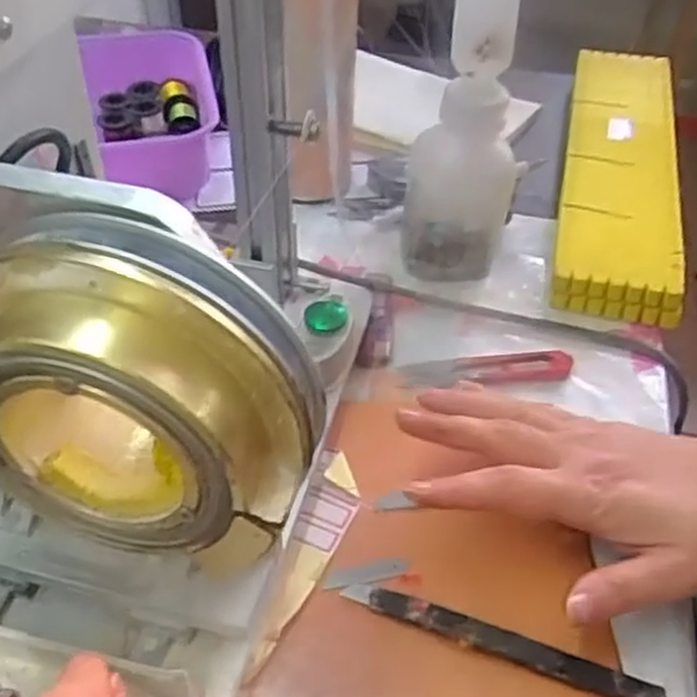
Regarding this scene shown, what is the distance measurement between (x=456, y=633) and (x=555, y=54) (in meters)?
1.736

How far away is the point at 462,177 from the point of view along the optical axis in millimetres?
491

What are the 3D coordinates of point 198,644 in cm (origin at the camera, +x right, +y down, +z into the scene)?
(-6.1, 12.0, 33.0)

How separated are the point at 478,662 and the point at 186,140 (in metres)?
0.388

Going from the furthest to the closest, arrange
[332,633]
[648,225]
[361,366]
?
[648,225]
[361,366]
[332,633]

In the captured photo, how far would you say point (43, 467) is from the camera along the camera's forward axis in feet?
0.860

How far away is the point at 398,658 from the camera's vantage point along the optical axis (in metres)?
0.350

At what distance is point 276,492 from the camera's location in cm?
25.5

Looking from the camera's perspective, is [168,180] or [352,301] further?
[168,180]

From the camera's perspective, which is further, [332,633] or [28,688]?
[332,633]

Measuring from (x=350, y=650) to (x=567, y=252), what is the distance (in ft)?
0.975

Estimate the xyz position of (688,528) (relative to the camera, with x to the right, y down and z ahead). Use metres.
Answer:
(0.149, 0.079, 0.354)

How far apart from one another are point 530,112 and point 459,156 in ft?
0.850

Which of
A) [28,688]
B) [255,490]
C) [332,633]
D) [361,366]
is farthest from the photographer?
[361,366]

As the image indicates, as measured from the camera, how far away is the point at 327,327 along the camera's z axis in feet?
1.405

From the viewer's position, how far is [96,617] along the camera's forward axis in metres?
0.342

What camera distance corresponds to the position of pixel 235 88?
382mm

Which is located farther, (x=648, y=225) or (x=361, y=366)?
(x=648, y=225)

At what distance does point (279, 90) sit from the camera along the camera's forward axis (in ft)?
1.293

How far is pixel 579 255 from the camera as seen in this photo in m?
0.525

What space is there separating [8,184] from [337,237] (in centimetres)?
34.7

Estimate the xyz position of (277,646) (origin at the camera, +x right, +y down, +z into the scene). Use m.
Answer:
(-0.031, 0.129, 0.350)

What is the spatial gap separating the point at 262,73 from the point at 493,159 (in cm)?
17.1
